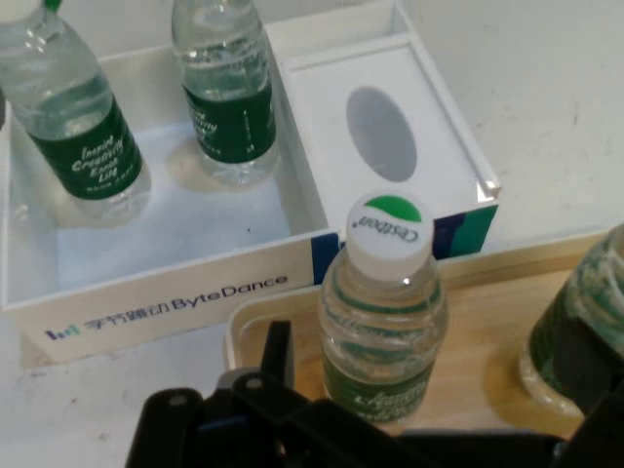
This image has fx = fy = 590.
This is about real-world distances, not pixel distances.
How much distance lies between the spot at column 226, row 330 and the spot at column 228, row 218, point to point? Answer: 99 millimeters
How much distance lies between the spot at column 480, row 136 and the spot at column 333, row 372, point to point? Answer: 274 millimeters
How much distance lies between the spot at column 500, row 78 and the spot at column 454, row 402, point to point? Answer: 293 millimeters
What's the camera's distance to the spot at column 333, row 372? Answer: 293 millimeters
In this image, is the spot at column 269, row 207 over 630 millimeters away from the camera? Reply YES or NO. Answer: NO
How far does the camera sit from the spot at column 480, row 136? Answer: 484 millimeters
